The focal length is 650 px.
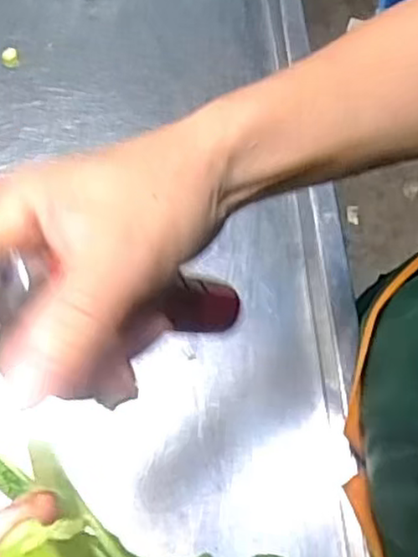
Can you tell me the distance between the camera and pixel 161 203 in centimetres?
20.3

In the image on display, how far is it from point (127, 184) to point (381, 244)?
425 millimetres

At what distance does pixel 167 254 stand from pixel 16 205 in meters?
0.05

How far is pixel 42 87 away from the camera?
577 millimetres

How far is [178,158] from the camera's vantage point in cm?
21.6

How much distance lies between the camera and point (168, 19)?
2.079 ft

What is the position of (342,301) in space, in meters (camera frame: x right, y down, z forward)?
(0.096, 0.014, 0.499)

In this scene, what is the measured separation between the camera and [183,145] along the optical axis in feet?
0.73

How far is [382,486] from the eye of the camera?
1.286 ft

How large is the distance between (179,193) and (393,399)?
0.767 feet

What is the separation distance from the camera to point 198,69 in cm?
60.6

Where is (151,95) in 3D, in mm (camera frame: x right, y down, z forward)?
(-53, -168, 583)

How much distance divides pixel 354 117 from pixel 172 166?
9.2 cm

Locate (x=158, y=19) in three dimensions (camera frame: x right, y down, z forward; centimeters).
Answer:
(-5.0, -26.3, 63.2)

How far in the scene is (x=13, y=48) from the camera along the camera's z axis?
585 mm

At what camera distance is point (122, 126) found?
1.853ft
